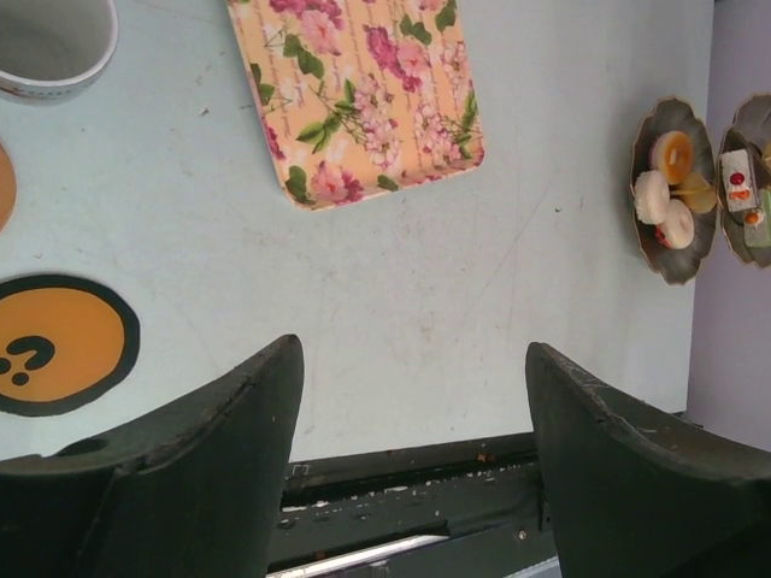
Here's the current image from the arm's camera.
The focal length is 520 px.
Left or right: which direction should I push the mug near <34, 45> to widen its gap from the photo's centre line?
Answer:
Left.
If the mug near <34, 45> were slid straight up to the top edge of the photo, would it still be in the left half?
Answer:
Yes.
